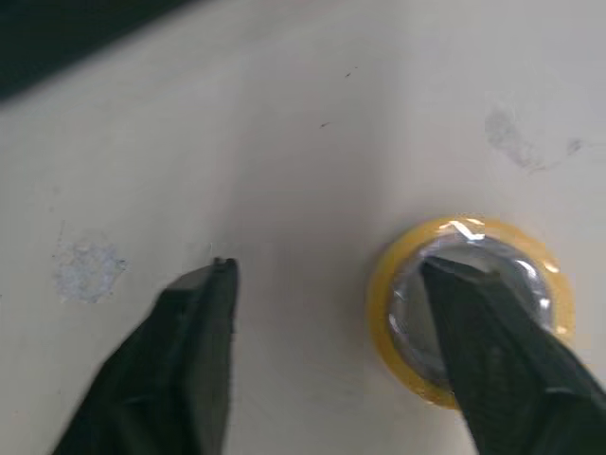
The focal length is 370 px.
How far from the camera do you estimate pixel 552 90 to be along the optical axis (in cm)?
10.4

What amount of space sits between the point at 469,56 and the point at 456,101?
0.047 feet

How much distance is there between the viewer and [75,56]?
4.80 inches

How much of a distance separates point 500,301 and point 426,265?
2.9 cm

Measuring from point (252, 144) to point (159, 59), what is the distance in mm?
44

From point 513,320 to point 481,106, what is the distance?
2.63 inches

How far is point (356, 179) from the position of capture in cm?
10.8

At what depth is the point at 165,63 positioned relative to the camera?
0.12m

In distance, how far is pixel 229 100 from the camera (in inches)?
4.59

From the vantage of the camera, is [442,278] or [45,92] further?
[45,92]

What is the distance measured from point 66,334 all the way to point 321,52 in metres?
0.12

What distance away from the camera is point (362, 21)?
0.371 ft

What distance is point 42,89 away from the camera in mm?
126

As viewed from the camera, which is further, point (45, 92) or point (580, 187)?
point (45, 92)

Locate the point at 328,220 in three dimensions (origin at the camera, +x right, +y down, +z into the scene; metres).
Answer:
(0.007, -0.002, 0.107)

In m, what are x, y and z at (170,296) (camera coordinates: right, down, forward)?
(-0.026, 0.014, 0.074)

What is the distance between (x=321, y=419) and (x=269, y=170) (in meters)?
0.07

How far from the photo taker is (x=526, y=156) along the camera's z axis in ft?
0.34

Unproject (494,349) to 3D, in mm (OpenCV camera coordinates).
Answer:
(35, 22, 66)

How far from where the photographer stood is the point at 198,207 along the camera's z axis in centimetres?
11.4

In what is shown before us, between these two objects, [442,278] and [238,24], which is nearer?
[442,278]
